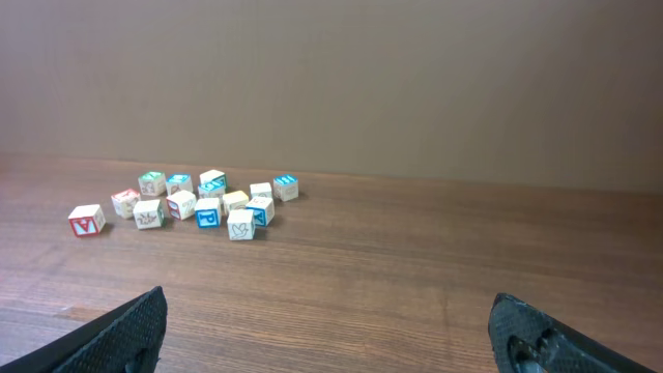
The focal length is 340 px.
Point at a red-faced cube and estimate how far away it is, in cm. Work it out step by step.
Position in the image: (86, 218)
Edges: (84, 205), (89, 234)
Span in the image = sqrt((89 - 84)^2 + (234 - 205)^2) = 29 px
Actual span ≈ 4.0 cm
Depth = focal length * actual span / span in the image = 340 * 4.0 / 29 = 46.9 cm
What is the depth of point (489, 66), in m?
0.520
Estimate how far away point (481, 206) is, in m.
0.524
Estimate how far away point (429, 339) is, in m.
0.303
